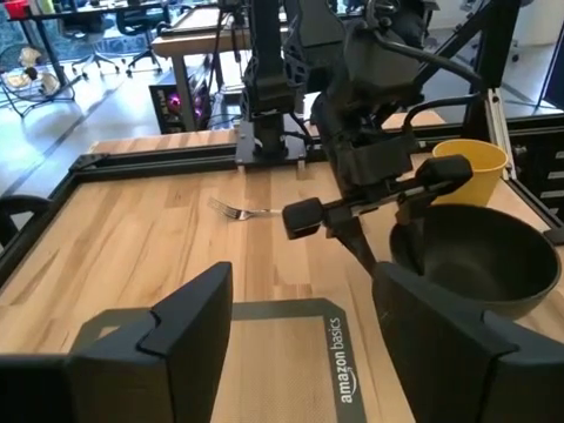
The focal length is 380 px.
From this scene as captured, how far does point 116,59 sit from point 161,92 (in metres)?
2.274

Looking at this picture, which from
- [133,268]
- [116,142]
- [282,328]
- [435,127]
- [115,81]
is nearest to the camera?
[282,328]

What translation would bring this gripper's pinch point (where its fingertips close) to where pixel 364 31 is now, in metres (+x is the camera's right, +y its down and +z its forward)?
(0.062, -0.170, 0.209)

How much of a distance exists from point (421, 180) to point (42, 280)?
1.584 feet

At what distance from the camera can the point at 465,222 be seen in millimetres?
435

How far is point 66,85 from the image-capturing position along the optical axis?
4015 millimetres

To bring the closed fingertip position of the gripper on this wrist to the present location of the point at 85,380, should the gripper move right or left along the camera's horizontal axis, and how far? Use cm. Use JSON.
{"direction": "left", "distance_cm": 2.6}

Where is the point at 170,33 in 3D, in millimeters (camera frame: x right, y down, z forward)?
(-547, -875, 1855)

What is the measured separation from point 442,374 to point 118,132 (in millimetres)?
3432

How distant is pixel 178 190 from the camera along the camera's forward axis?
2.122 ft

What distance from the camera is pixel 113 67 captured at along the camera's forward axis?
4383 mm

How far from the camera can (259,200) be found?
1.978ft

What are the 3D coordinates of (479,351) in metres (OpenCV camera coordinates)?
(0.032, 0.023, 0.062)

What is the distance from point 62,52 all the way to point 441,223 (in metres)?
4.837

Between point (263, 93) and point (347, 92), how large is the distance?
30.6 cm

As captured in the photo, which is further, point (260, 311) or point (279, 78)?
point (279, 78)

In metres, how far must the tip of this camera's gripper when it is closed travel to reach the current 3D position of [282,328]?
0.312

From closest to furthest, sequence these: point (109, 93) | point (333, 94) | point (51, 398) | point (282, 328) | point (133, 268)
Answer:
point (51, 398)
point (333, 94)
point (282, 328)
point (133, 268)
point (109, 93)

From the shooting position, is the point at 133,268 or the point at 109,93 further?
the point at 109,93

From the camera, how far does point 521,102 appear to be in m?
2.824

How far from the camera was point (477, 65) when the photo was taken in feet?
1.992

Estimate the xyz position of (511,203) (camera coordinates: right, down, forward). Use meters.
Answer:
(0.326, -0.011, 0.546)

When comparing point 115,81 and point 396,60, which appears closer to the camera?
point 396,60

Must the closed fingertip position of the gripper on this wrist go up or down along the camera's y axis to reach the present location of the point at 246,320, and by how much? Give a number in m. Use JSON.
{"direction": "down", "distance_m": 0.099}

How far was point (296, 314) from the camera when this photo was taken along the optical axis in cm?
41.6

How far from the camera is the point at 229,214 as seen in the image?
578 millimetres

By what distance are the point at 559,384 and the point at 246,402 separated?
0.336 m
